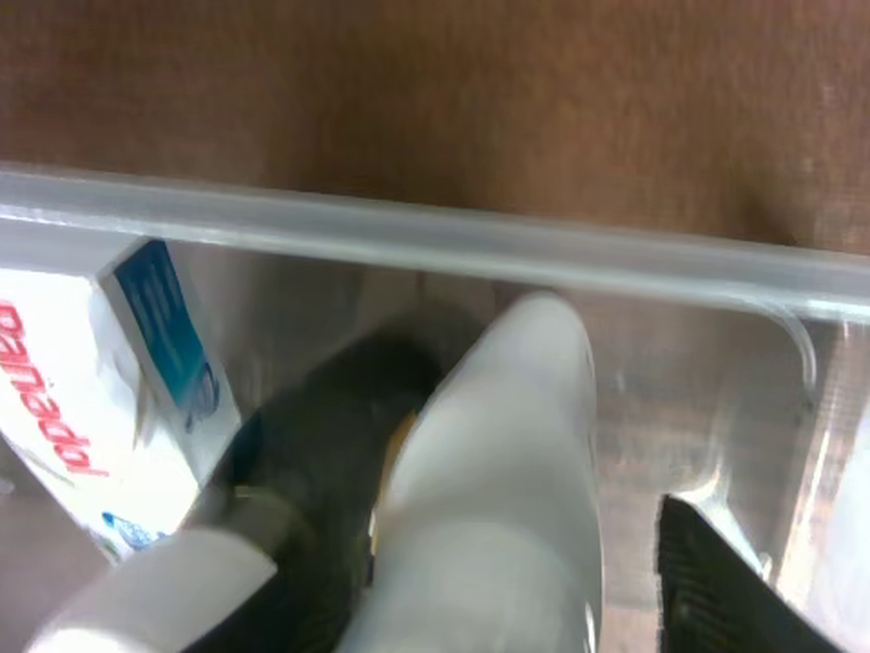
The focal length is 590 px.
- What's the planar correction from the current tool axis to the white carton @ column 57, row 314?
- Shift 7.9 centimeters left and 2.8 centimeters up.
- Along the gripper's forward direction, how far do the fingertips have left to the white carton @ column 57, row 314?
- Estimated 2.5 centimeters.
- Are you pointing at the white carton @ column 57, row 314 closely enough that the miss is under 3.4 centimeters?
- no
